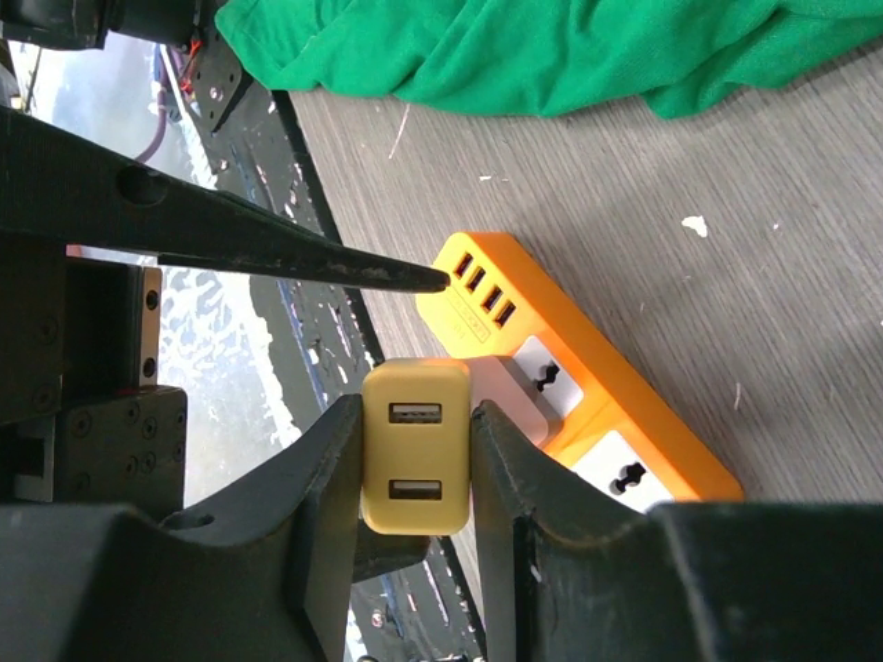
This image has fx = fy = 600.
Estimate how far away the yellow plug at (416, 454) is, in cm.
14.1
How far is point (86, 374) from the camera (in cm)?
16.5
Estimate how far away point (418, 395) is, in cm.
13.7
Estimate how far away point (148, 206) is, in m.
0.118
